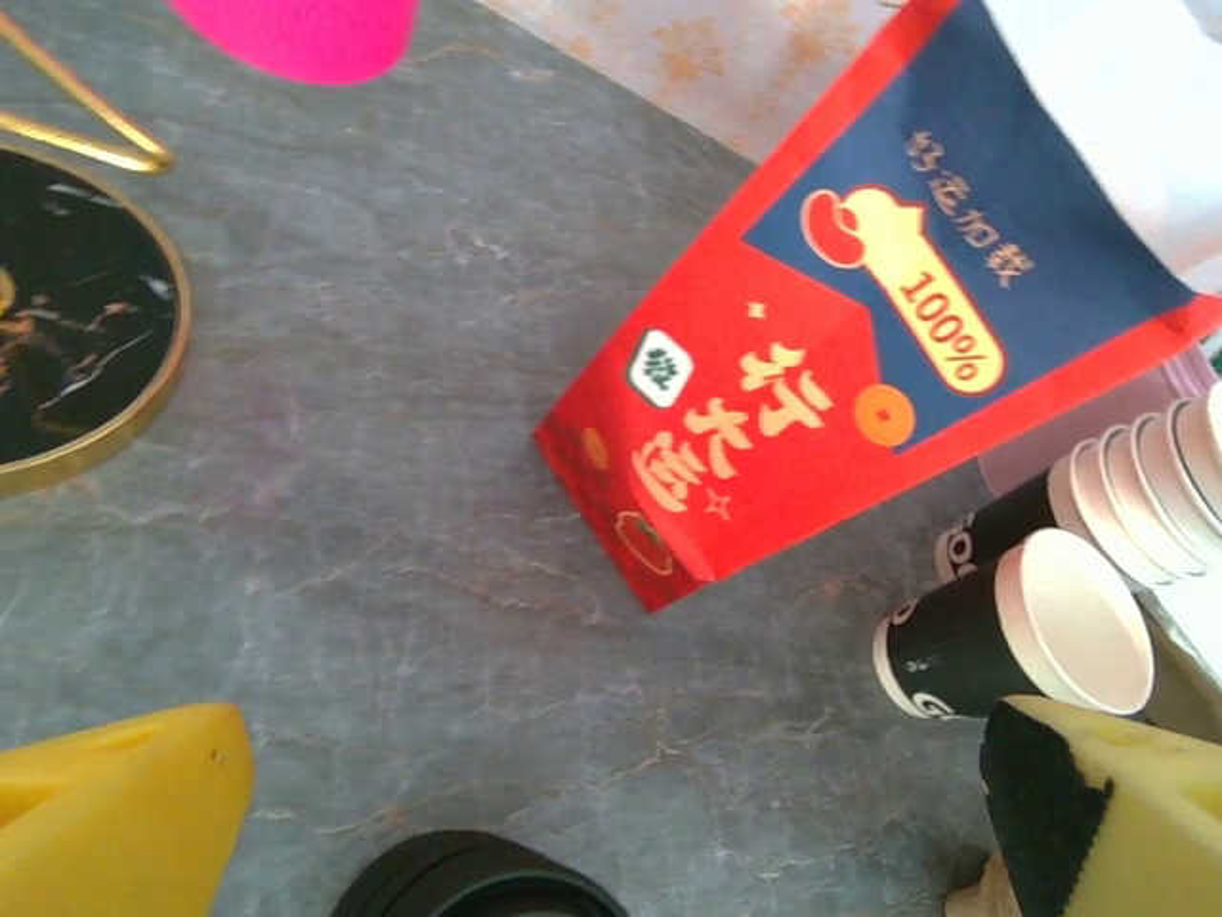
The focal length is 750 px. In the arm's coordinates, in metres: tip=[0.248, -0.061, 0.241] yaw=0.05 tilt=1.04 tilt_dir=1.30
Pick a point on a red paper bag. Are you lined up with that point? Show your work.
Red paper bag: pixel (923, 281)
Spot straight below the gripper: (315, 827)
Offset right in the picture ≈ 0.110 m
Offset up in the picture ≈ 0.135 m
Picture right, in the arm's axes = (cos(yaw), sin(yaw)) = (cos(0.05), sin(0.05)) = (0.999, 0.050)
Picture up, in the arm's axes = (-sin(yaw), cos(yaw)) = (-0.050, 0.999)
Move = offset right * picture right + offset up * picture up = 0.110 * (0.999, 0.050) + 0.135 * (-0.050, 0.999) = (0.103, 0.140) m
New position = tip + move = (0.248, -0.061) + (0.103, 0.140) = (0.351, 0.079) m
Distance to move = sqrt(0.103^2 + 0.140^2) = 0.174 m
Lined up (within 0.02 m)? 0.174 >= 0.02, so no
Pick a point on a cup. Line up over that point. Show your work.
Cup: pixel (1045, 621)
Spot straight below the gripper: (315, 827)
Offset right in the picture ≈ 0.304 m
Offset up in the picture ≈ 0.092 m
Picture right, in the arm's axes = (cos(yaw), sin(yaw)) = (cos(0.05), sin(0.05)) = (0.999, 0.050)
Picture up, in the arm's axes = (-sin(yaw), cos(yaw)) = (-0.050, 0.999)
Move = offset right * picture right + offset up * picture up = 0.304 * (0.999, 0.050) + 0.092 * (-0.050, 0.999) = (0.299, 0.107) m
New position = tip + move = (0.248, -0.061) + (0.299, 0.107) = (0.547, 0.046) m
Distance to move = sqrt(0.299^2 + 0.107^2) = 0.318 m
Lined up already (within 0.02 m)? 0.318 >= 0.02, so no
